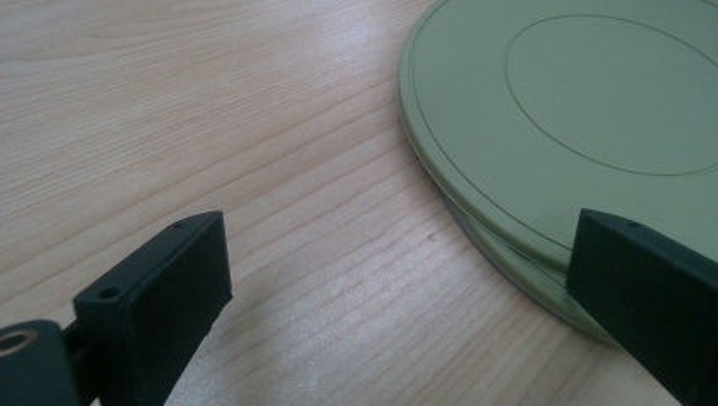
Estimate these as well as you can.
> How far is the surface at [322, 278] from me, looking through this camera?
11 cm.
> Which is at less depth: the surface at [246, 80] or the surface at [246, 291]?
The surface at [246, 291].
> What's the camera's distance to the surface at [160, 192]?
13 cm.
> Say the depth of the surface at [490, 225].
10 cm.
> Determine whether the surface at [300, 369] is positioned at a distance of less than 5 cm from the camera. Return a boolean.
False
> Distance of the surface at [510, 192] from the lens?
10 cm.
